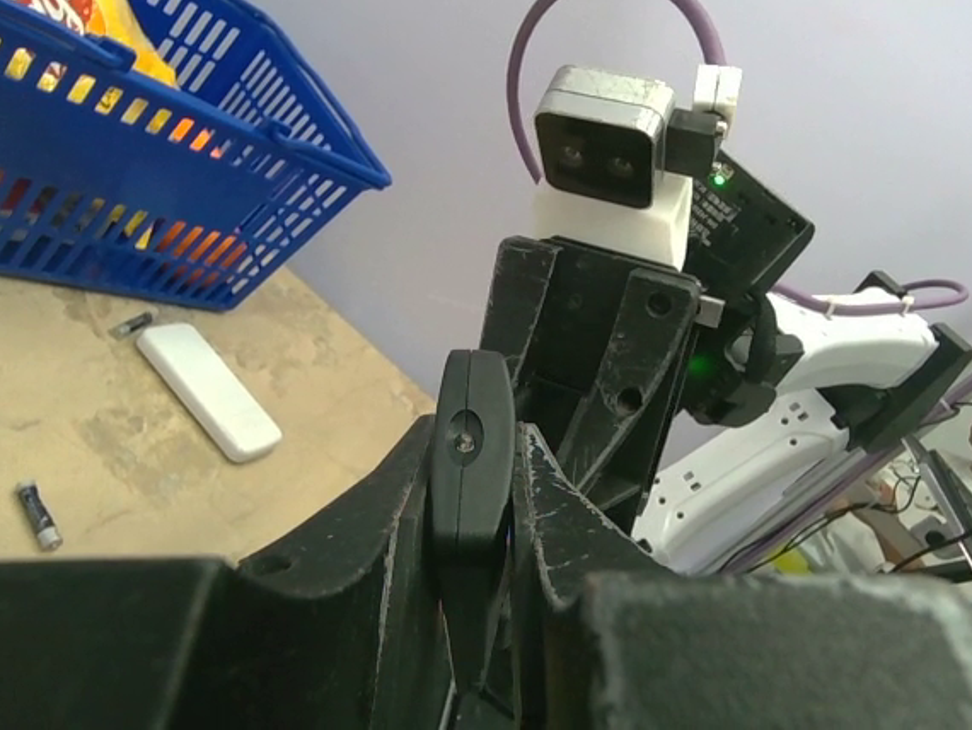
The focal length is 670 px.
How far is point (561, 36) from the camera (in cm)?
71.7
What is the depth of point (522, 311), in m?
0.23
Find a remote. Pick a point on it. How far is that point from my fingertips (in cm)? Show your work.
Where the fingertips would meet: at (478, 436), depth ≈ 14.8 cm
Remote: at (176, 350), depth ≈ 52.8 cm
Forward = object depth - fingertip depth = 52.8 - 14.8 = 38.0 cm
Right of the fingertips ≈ -26.3 cm
Down from the fingertips ≈ -0.5 cm
Total distance = sqrt(forward^2 + right^2 + down^2) = sqrt(38.0^2 + (-26.3)^2 + (-0.5)^2) = 46.2 cm
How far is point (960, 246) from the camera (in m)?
0.73
